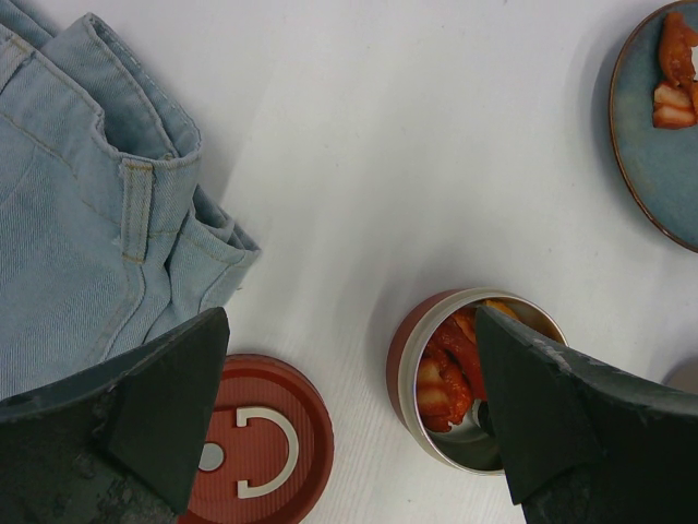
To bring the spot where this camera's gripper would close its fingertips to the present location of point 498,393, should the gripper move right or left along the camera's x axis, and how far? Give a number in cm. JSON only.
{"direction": "right", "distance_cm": 4.4}

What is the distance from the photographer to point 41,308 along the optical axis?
232mm

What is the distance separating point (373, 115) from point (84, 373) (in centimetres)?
25.9

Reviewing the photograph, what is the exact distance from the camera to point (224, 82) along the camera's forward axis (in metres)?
0.280

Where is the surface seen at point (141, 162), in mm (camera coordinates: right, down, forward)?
(-95, -44, 187)

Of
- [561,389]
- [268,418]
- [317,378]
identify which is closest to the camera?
[561,389]

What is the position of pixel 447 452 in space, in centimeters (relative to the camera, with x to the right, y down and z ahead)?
(5.8, 12.0, 26.5)

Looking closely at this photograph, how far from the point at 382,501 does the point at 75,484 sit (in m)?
0.265

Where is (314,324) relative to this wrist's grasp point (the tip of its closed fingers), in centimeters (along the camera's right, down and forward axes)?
(-2.5, 2.4, 13.8)

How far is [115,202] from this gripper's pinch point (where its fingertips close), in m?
0.130

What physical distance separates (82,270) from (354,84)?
0.696ft

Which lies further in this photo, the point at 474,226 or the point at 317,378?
the point at 474,226

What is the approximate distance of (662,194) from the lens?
1.130 feet

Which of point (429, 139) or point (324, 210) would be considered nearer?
point (324, 210)

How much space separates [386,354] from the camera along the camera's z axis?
0.297 m

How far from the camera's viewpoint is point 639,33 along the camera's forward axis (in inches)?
13.15

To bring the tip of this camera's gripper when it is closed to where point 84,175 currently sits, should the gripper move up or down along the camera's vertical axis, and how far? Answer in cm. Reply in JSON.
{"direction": "up", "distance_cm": 6.1}

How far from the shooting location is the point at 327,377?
11.30 inches

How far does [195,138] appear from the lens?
0.229m

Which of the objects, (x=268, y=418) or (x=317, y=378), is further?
(x=317, y=378)

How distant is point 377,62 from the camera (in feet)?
1.006

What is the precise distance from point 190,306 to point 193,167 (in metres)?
0.084

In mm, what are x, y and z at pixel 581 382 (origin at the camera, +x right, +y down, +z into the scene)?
(44, 23, 81)

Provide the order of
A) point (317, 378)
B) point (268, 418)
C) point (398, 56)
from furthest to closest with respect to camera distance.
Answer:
point (398, 56) > point (317, 378) > point (268, 418)

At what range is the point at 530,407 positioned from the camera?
10.1 centimetres

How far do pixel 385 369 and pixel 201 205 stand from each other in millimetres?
164

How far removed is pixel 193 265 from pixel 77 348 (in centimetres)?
7.8
